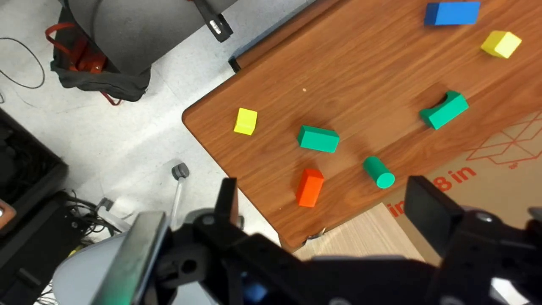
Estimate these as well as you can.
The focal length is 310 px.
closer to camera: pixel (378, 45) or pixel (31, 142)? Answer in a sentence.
That would be pixel (378, 45).
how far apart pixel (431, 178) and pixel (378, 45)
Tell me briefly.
About 11.2 in apart.
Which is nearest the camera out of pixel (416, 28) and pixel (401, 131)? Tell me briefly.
Pixel (416, 28).
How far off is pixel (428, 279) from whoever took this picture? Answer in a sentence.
The camera is 3.4 in from pixel (428, 279).
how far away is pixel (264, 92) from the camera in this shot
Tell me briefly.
Around 19.4 in.
